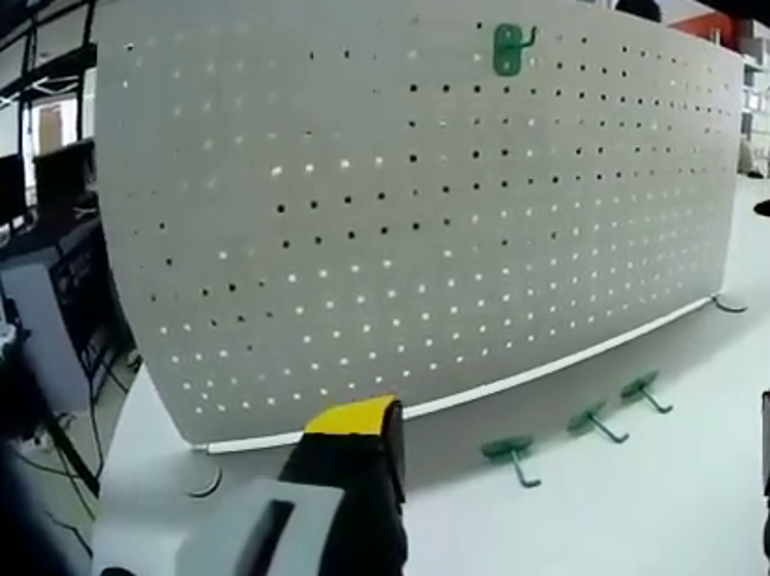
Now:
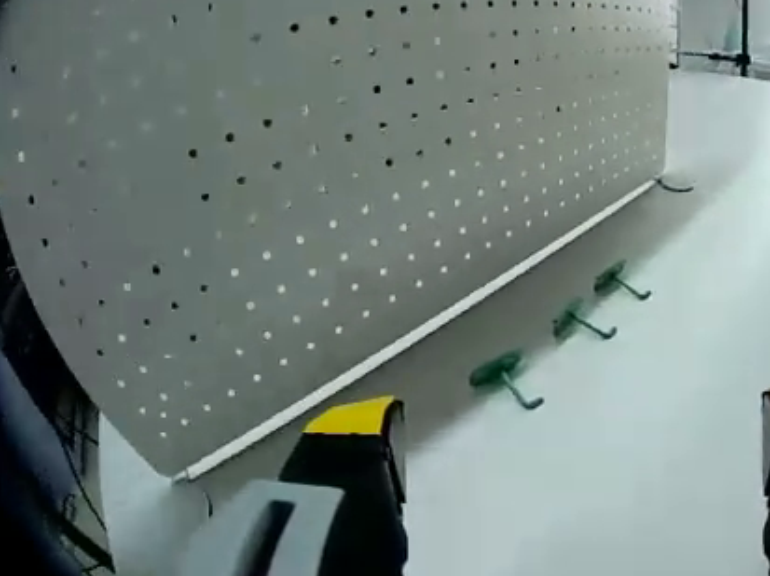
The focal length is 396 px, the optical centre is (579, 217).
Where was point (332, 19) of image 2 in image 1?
[411, 123]
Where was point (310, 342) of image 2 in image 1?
[351, 382]
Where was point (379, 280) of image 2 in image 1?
[423, 348]
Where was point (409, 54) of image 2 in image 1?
[478, 162]
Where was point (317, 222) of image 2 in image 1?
[377, 289]
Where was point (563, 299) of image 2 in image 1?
[587, 400]
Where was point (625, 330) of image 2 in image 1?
[638, 438]
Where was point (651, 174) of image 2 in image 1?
[707, 291]
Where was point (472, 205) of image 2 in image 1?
[520, 302]
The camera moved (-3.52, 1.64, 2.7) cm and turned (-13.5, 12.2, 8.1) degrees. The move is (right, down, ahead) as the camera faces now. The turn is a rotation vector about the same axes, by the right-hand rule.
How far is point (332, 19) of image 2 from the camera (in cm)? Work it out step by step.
Match in image 1: (411, 123)
Lens distortion: too large to triangulate
Depth by eye ~ 18.3 cm
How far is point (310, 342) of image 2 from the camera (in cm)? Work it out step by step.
Match in image 1: (351, 382)
Lens distortion: too large to triangulate
Depth by eye ~ 22.4 cm
